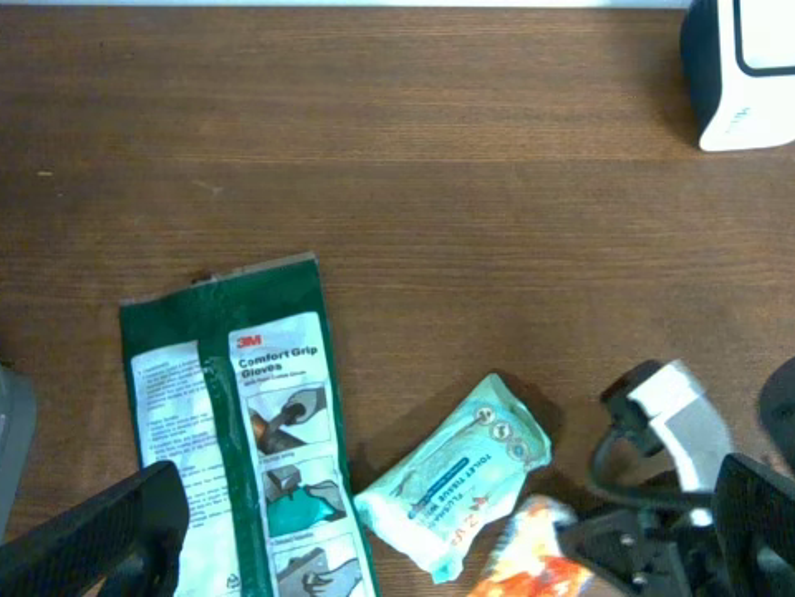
> How far forward along the gripper's axis does the wipes pack seen at (449, 488) sit relative to the gripper's fingertips?
around 16.7 cm
